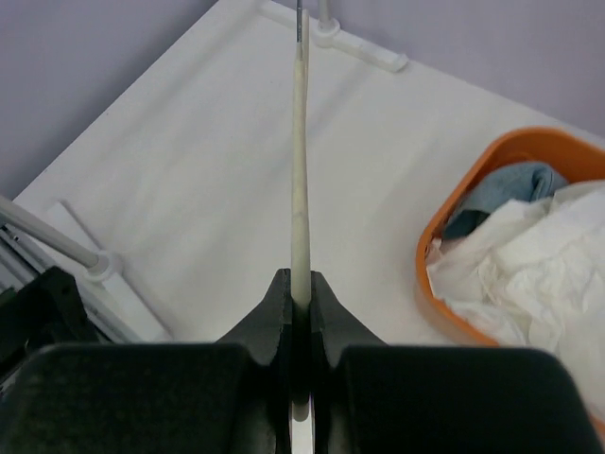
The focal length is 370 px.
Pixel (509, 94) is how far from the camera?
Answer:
0.654 metres
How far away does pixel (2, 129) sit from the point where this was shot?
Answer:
0.662 metres
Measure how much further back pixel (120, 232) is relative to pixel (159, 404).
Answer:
0.625 metres
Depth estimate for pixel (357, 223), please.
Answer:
0.609 metres
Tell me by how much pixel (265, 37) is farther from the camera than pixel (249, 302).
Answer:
0.221 metres
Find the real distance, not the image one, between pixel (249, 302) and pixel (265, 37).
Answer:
0.577 metres
